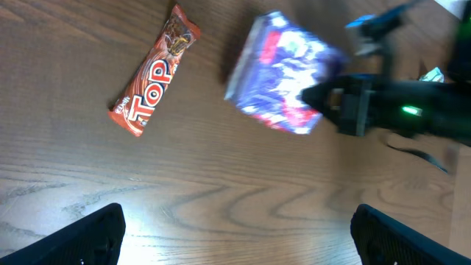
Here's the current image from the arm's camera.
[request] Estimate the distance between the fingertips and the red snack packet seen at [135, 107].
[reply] The distance separating the red snack packet seen at [135, 107] from the fingertips is 25.3 cm.
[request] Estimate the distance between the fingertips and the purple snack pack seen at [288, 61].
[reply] The distance separating the purple snack pack seen at [288, 61] from the fingertips is 25.8 cm.
